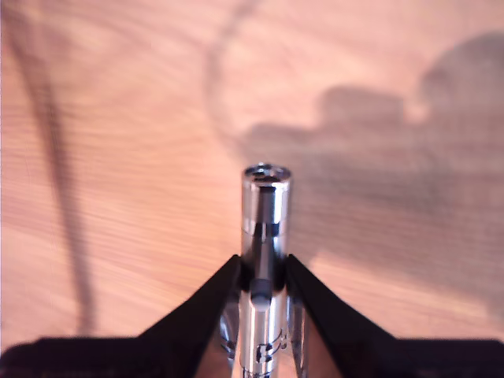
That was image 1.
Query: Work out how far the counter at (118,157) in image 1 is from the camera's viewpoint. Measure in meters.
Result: approx. 0.175 meters
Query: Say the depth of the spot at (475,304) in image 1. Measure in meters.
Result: approx. 0.134 meters
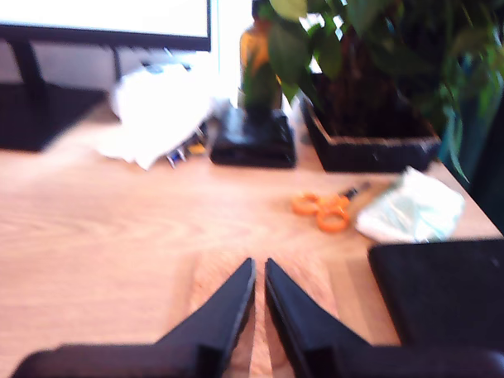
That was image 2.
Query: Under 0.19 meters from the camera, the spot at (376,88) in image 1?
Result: yes
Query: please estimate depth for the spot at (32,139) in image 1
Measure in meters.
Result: approx. 0.194 meters
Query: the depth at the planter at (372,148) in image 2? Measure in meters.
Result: approx. 0.393 meters
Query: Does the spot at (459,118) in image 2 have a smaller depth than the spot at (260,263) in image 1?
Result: no
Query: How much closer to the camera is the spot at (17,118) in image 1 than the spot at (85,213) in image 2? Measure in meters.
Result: 0.149 meters
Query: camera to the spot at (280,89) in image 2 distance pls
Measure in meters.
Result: approx. 0.477 meters
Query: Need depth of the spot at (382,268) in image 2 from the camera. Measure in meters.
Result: approx. 0.273 meters
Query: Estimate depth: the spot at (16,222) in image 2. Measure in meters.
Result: approx. 0.328 meters
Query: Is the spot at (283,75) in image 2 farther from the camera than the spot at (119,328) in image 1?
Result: yes
